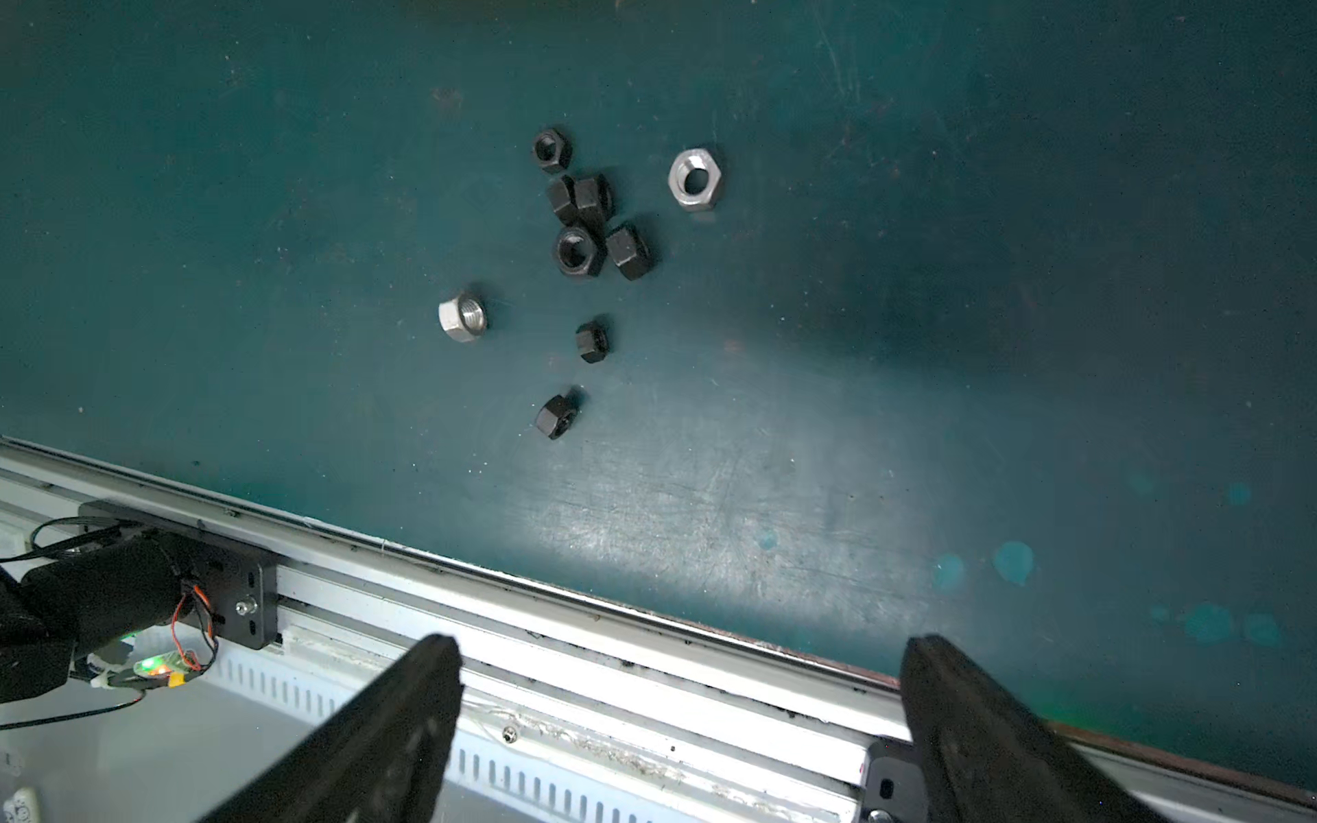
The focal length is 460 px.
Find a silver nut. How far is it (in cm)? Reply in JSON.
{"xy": [697, 198], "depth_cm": 22.9}
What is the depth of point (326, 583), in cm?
32.1
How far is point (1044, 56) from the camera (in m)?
0.19
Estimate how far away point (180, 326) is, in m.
0.34
